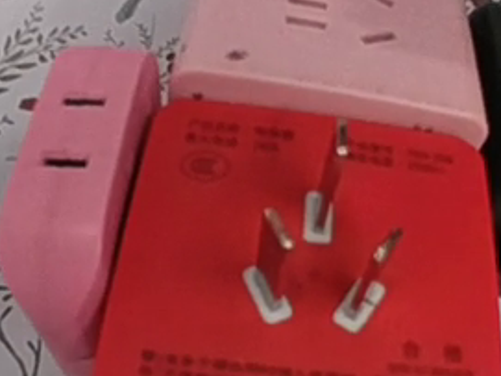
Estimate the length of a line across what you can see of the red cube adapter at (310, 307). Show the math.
Physical span ≈ 5.8 cm
Edge pixels: (112, 287), (500, 328)
Span in the image = √((500 − 112)² + (328 − 287)²) = 390 px
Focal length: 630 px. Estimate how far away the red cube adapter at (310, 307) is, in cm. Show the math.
Depth = focal length × physical span ÷ span in the image = 630 × 5.8 ÷ 390 = 9.4 cm
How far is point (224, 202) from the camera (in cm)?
9.6
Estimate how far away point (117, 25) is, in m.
0.238
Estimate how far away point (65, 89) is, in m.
0.093
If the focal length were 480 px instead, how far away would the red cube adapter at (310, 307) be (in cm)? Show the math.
Depth = focal length × physical span ÷ span in the image = 480 × 5.8 ÷ 390 = 7.1 cm
